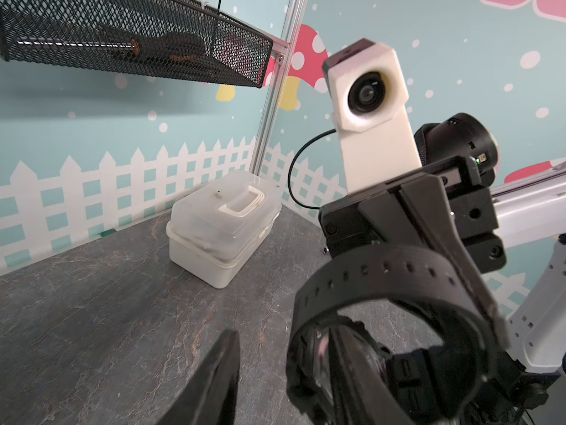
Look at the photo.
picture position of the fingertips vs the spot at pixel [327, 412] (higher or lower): higher
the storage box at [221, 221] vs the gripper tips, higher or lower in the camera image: higher
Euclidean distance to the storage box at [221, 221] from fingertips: 36.5 centimetres
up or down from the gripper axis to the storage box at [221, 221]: down
